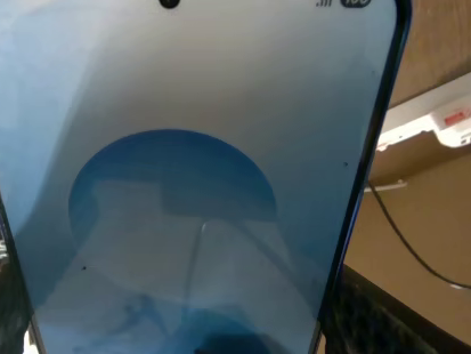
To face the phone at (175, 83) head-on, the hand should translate 0.000m left and 0.054m up.
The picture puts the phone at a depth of 0.065m.
